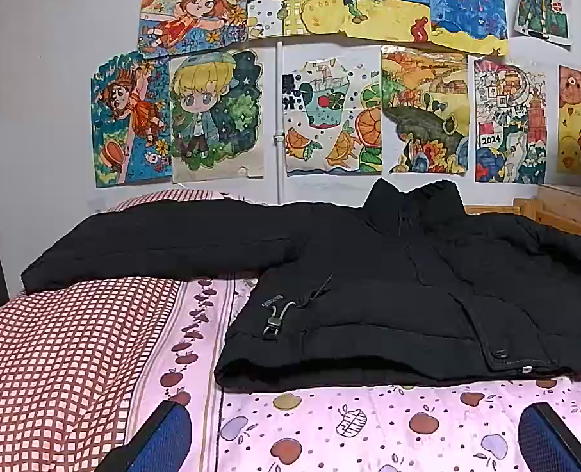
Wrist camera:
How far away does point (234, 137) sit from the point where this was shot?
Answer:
40.0 in.
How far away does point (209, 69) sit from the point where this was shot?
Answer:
38.4 in.
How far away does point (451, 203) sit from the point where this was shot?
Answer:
31.3 in.
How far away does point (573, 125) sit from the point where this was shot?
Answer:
39.6 in.
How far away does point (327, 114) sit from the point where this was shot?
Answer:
39.7 in.
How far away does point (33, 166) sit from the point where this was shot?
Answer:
40.2 in.
